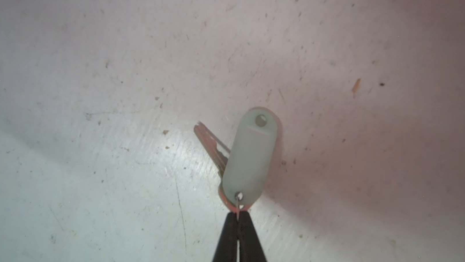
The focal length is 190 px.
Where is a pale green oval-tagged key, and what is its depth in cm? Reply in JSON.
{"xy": [247, 181], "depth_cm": 10.6}
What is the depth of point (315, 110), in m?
0.108
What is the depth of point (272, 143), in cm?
10.8
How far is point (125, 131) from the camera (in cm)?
12.7
